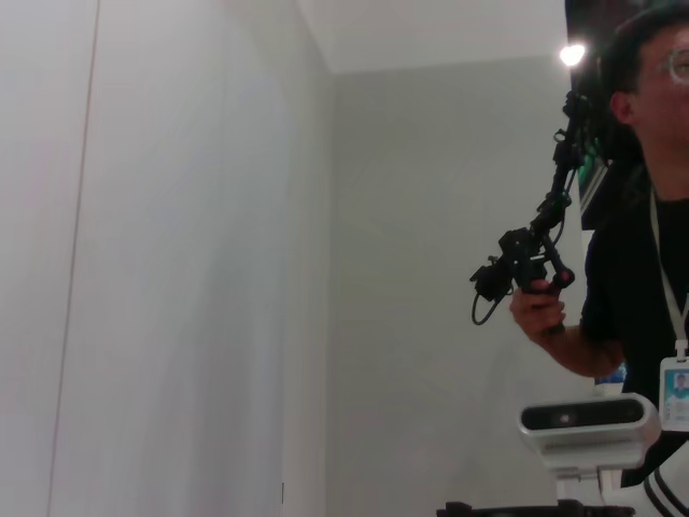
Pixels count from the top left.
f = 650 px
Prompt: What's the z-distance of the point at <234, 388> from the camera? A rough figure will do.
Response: 108 centimetres

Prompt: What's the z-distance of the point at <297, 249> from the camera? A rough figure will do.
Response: 147 centimetres

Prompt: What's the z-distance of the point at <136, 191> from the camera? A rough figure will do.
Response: 80 centimetres

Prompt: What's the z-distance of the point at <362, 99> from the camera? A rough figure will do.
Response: 186 centimetres

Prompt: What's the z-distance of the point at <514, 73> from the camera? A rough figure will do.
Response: 177 centimetres

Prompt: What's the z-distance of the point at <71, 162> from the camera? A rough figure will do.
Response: 68 centimetres

